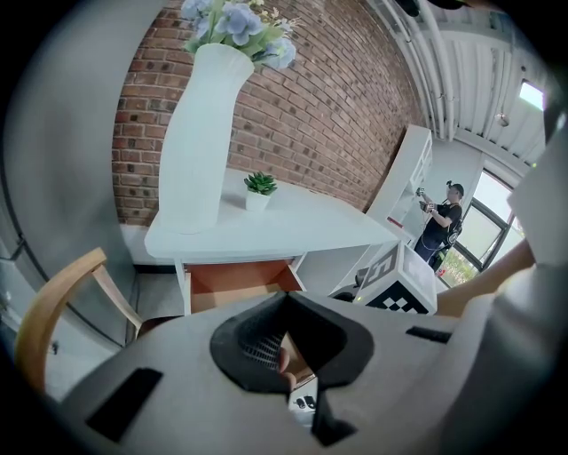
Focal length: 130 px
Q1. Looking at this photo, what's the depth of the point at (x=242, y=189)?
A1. Its depth is about 414mm.

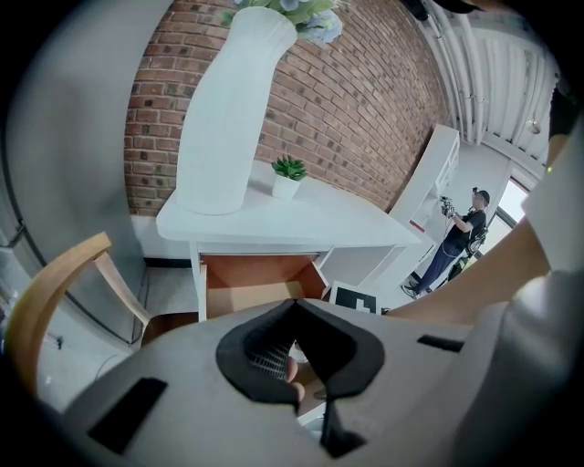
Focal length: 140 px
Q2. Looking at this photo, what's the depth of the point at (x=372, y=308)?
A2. Its depth is about 135mm.

